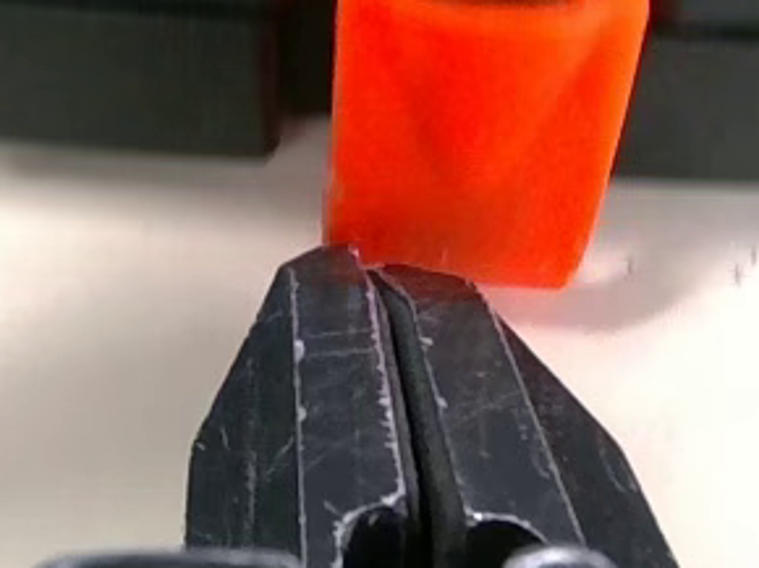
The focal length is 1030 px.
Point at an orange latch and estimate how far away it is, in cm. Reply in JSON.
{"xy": [485, 119], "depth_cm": 9.6}
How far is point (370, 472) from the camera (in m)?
0.063
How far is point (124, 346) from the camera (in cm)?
11.5
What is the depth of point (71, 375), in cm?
11.2
